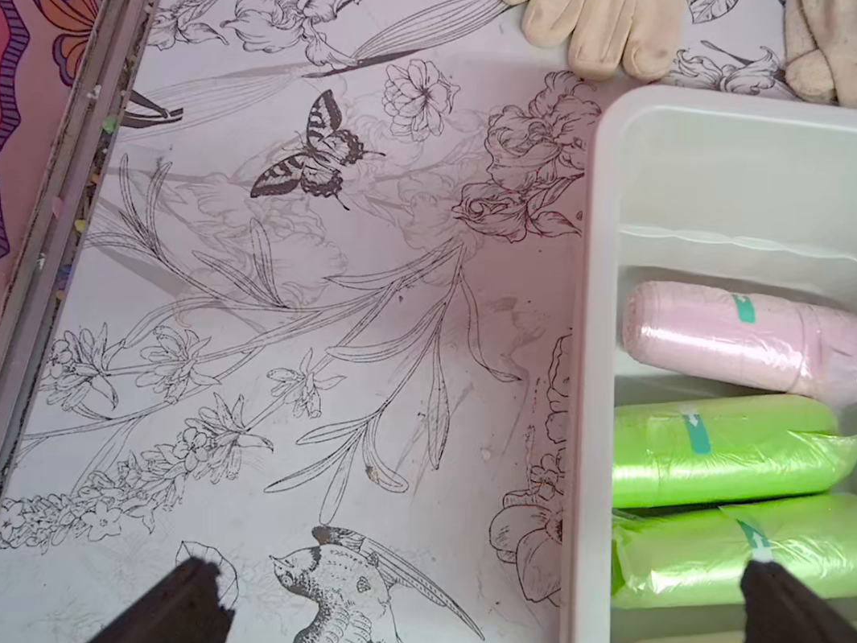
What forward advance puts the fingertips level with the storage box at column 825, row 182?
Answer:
191 millimeters
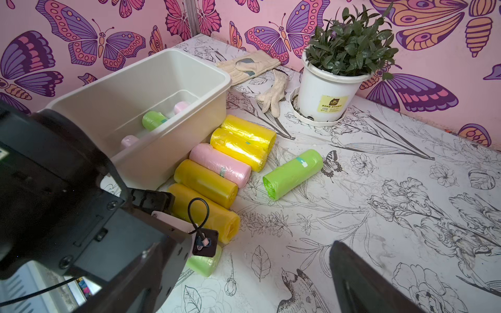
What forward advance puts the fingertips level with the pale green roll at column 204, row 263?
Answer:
111 millimeters
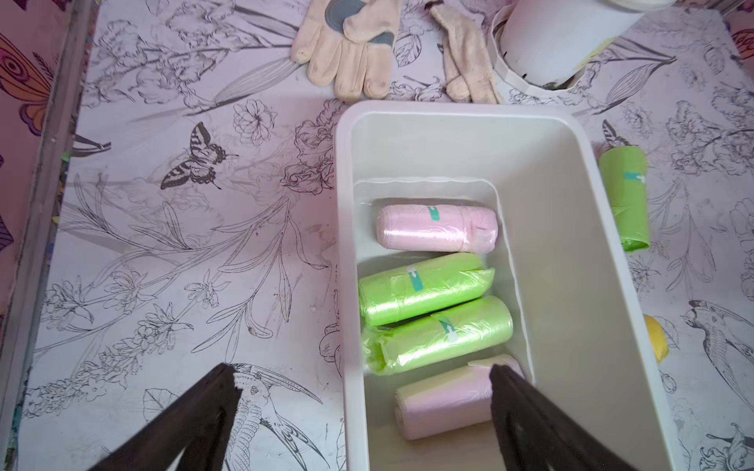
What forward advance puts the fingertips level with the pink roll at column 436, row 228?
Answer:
196 millimeters
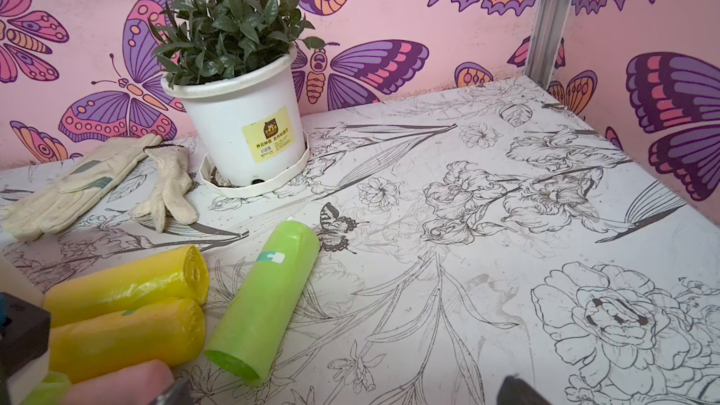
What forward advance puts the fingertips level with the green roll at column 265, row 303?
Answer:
139 millimeters
